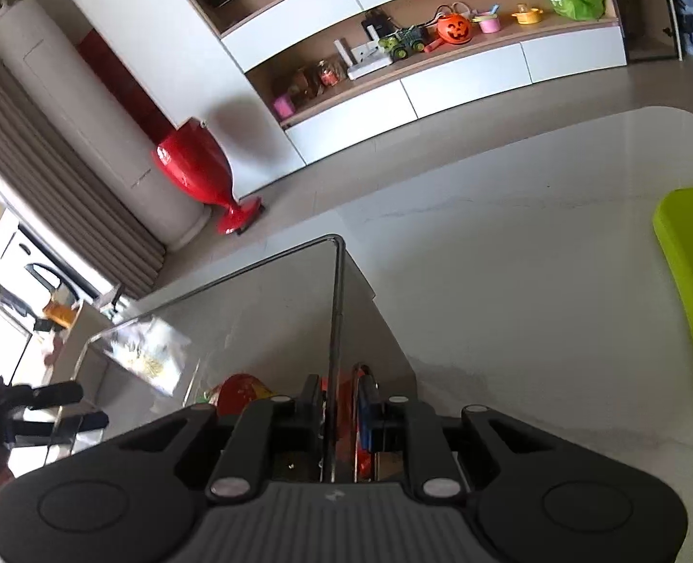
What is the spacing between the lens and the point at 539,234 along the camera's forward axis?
0.929 feet

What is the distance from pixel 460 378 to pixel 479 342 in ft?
0.102

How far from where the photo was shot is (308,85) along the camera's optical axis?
1529 millimetres

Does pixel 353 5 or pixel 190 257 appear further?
pixel 190 257

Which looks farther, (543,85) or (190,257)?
(190,257)

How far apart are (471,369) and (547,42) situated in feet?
5.195

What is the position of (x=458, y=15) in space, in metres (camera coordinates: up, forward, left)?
(1.177, 1.201, -0.499)

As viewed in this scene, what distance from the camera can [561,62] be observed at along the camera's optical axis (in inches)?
45.15

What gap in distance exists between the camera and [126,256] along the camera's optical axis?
1578 mm

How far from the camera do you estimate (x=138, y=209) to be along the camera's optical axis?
1632 mm

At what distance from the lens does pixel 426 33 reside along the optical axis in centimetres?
134.5

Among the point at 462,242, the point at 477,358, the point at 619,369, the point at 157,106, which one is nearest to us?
the point at 619,369

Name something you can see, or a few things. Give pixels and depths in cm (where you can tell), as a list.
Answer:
- table (528, 263): 27.1 cm
- red vase (200, 167): 132.4 cm
- box (263, 321)

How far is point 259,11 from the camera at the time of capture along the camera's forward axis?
3.688 feet

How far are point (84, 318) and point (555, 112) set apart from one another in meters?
1.560

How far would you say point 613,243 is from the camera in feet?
0.778

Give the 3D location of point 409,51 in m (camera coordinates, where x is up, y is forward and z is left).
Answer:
(1.051, 1.381, -0.291)

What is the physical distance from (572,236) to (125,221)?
1.917 m
